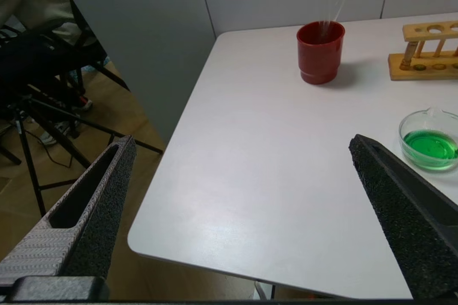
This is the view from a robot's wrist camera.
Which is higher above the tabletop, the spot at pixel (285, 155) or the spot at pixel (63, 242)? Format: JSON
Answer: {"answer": "spot at pixel (63, 242)"}
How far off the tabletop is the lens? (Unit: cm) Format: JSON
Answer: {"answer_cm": 37.5}
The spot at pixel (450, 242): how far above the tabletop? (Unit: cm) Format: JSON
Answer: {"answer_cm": 29.5}
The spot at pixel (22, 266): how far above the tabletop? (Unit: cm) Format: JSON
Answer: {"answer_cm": 31.9}
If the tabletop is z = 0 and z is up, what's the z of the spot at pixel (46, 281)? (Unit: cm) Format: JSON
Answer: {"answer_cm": 31.9}
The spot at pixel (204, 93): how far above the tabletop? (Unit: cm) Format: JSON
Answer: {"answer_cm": 0.0}
